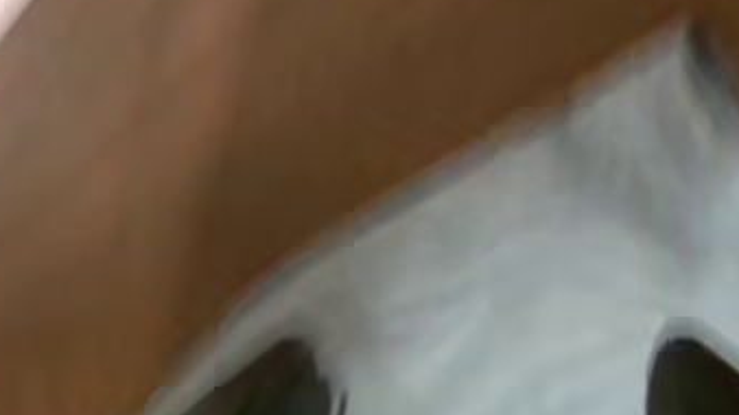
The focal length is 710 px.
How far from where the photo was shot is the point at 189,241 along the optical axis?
324 millimetres

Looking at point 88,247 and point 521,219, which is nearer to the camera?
point 521,219

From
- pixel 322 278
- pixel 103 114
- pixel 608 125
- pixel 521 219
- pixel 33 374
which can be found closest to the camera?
pixel 608 125

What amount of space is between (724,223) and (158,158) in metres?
0.251

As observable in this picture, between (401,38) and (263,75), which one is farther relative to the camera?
(263,75)

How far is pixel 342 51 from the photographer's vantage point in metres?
0.250

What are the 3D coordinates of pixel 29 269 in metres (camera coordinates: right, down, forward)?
(-0.192, 0.036, 0.445)

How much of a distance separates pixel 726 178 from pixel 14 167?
41.1 cm

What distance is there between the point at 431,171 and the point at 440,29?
0.144 ft

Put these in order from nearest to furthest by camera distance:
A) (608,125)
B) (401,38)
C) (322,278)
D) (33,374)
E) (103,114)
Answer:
(608,125) → (401,38) → (322,278) → (103,114) → (33,374)

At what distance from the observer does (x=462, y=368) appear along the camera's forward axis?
22.1cm

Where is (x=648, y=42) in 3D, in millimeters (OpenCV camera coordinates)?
(70, -42, 171)

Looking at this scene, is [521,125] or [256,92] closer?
[521,125]

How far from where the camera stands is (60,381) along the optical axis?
1.400ft

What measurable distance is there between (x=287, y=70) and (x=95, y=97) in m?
0.146

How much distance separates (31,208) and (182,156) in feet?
0.529

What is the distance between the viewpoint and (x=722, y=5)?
157mm

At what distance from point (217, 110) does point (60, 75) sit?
142 millimetres

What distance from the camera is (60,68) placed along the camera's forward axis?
1.311 ft

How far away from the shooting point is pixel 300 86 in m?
0.266

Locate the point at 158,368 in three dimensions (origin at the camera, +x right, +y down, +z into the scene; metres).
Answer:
(-0.096, 0.075, 0.351)

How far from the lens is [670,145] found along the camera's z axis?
0.554ft

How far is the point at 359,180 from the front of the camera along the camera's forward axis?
0.816 feet
